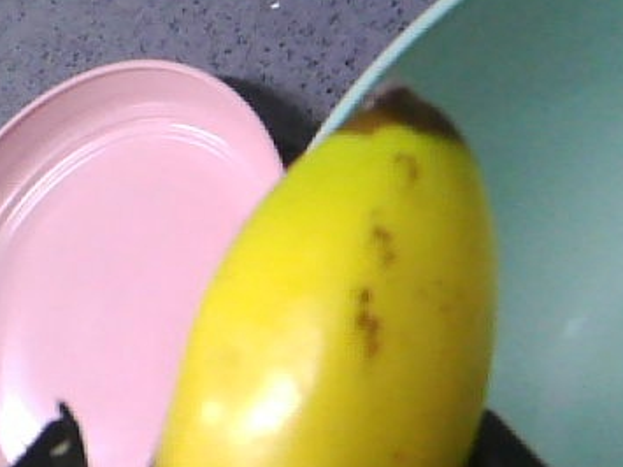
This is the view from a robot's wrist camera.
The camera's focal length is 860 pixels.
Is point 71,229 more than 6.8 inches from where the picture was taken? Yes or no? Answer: Yes
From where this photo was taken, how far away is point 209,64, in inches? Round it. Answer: 14 inches
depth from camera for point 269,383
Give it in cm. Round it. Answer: 9 centimetres
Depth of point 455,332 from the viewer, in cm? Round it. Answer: 9 centimetres
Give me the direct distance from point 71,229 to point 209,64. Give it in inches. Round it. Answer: 3 inches
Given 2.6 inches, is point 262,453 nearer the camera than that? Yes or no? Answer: No
